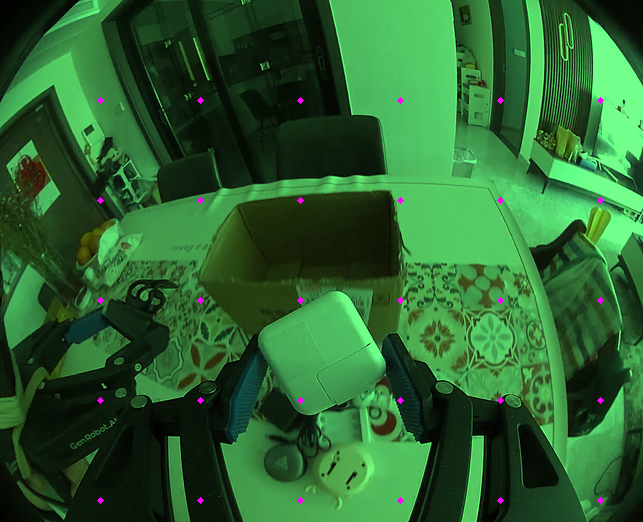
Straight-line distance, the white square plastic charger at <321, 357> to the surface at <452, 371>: 27.9 cm.
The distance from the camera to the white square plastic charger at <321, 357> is 9.1 cm.
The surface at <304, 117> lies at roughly 130.0 cm from the camera.
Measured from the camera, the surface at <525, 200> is 145.2 cm away.
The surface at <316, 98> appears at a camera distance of 118.5 cm.
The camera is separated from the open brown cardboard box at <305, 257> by 40.3 cm.
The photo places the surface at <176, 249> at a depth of 57.1 cm.
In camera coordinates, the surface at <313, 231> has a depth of 35.3 cm.
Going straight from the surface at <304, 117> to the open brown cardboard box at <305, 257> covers 130.9 cm.
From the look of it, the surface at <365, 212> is 30.7 cm from the camera.
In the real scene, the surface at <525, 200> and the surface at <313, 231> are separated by 204.4 cm, point to point.
